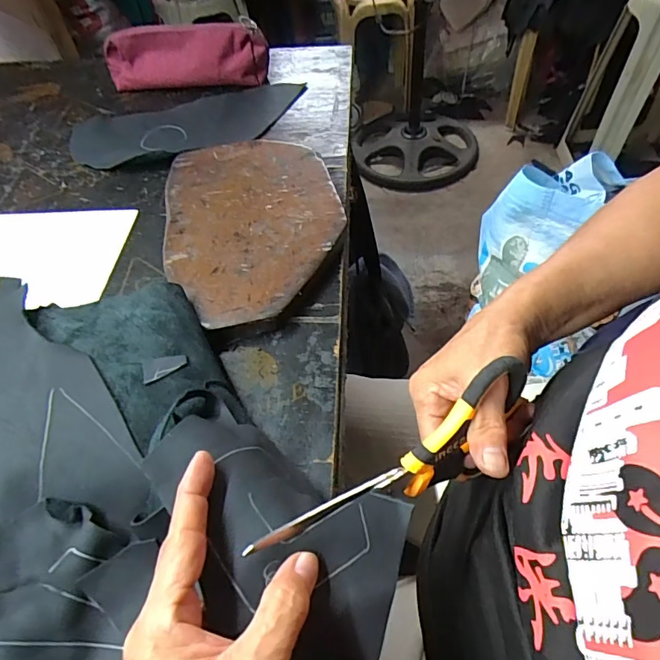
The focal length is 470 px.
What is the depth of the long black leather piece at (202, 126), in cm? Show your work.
Opposite edges: (69, 148), (292, 105)
True size ≈ 31.4 cm
Size in pixels = sqrt((292 - 69)^2 + (148 - 105)^2) = 227 px
Distance = focal length * true size / size in pixels = 470 * 31.4 / 227 = 65.0 cm
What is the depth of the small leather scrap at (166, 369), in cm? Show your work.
Opposite edges: (142, 374), (187, 357)
True size ≈ 3.4 cm
Size in pixels = sqrt((187 - 142)^2 + (374 - 357)^2) = 48 px
Distance = focal length * true size / size in pixels = 470 * 3.4 / 48 = 33.3 cm
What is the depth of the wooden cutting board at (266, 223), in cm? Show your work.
Opposite edges: (253, 140), (252, 323)
True size ≈ 18.8 cm
Size in pixels = sqrt((253 - 252)^2 + (323 - 140)^2) = 183 px
Distance = focal length * true size / size in pixels = 470 * 18.8 / 183 = 48.3 cm
